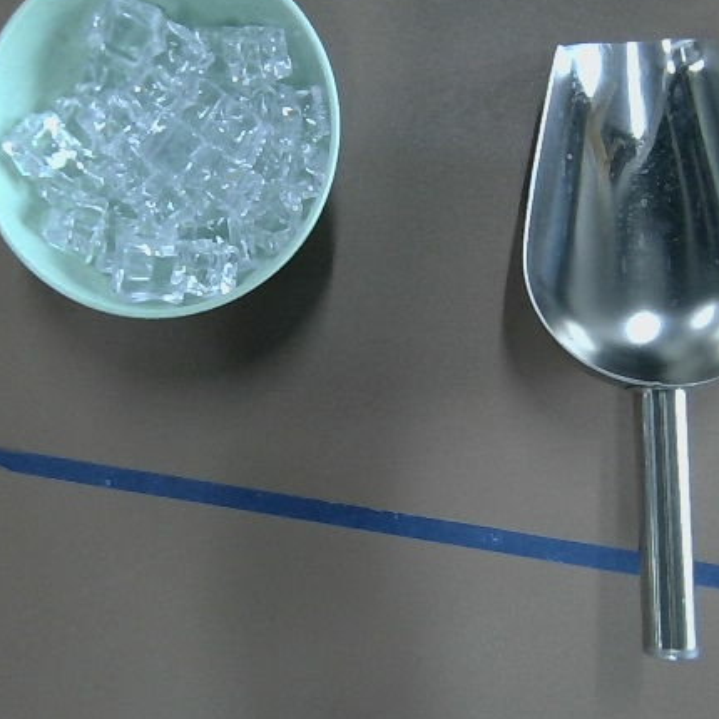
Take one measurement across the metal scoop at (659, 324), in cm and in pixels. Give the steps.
Actual size: about 23.9 cm
Edges: (659, 40), (659, 656)
Size in pixels = 656 - 40 = 616 px
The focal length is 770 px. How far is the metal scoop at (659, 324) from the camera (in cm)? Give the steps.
Distance = focal length * actual size / size in pixels = 770 * 23.9 / 616 = 29.9 cm
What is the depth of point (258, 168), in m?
0.294
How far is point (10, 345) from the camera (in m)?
0.342
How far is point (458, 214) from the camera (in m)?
0.329
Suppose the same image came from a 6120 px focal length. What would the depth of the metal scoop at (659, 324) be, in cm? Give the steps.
Distance = focal length * actual size / size in pixels = 6120 * 23.9 / 616 = 237.4 cm
